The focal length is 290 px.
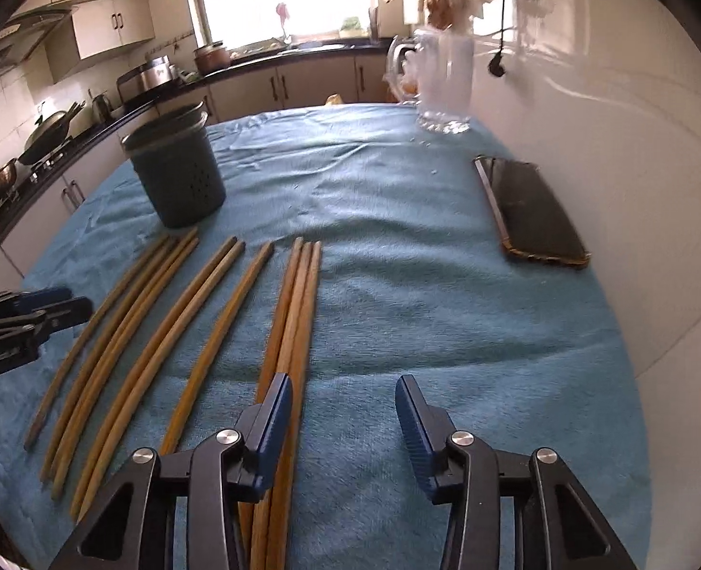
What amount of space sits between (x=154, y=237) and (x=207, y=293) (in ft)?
0.406

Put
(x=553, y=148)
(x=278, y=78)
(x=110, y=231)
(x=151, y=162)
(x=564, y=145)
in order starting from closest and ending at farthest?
(x=151, y=162), (x=110, y=231), (x=564, y=145), (x=553, y=148), (x=278, y=78)

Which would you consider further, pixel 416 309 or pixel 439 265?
pixel 439 265

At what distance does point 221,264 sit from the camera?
0.197m

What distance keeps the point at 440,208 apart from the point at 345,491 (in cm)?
21.3

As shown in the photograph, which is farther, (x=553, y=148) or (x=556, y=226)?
(x=553, y=148)

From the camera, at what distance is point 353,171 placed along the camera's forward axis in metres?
0.280

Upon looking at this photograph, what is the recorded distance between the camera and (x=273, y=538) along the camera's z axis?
83 millimetres

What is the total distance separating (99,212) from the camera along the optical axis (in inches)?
12.32

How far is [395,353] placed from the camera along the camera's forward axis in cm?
14.8

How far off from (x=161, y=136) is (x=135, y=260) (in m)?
0.117

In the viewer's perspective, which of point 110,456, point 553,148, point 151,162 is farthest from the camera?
point 553,148

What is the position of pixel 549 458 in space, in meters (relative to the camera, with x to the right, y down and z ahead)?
(0.059, 0.049, 0.060)

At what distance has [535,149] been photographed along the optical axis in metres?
0.409

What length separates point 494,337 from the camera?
5.86 inches

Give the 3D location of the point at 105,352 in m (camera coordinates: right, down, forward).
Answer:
(-0.173, 0.044, 0.149)

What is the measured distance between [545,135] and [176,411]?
584 mm

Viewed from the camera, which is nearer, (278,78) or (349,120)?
(349,120)

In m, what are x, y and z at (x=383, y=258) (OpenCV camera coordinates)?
(0.022, -0.017, 0.195)

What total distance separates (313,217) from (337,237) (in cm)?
3.3

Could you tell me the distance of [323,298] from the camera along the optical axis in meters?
0.176

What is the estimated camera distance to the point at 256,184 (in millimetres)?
279

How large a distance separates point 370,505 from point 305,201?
23.0 centimetres
